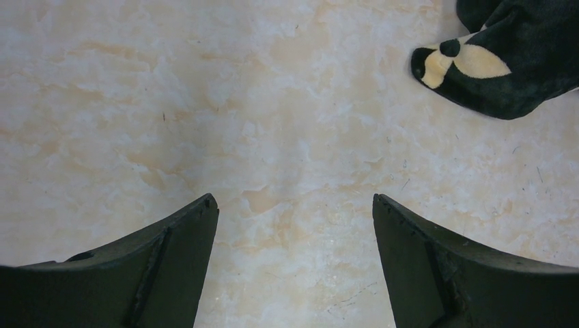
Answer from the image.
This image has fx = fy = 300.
Q1. Tell me the distance between the camera and point column 463, row 257. In centimetres, please. Round it. Just the number.
A1. 7

Q2. Of the two, point column 134, row 52 and point column 471, row 178, which is closest to the camera?
A2. point column 134, row 52

Q3. What's the distance to point column 474, row 79 from the camera position? In centimetres, please. Round it. Just the number.
A3. 37

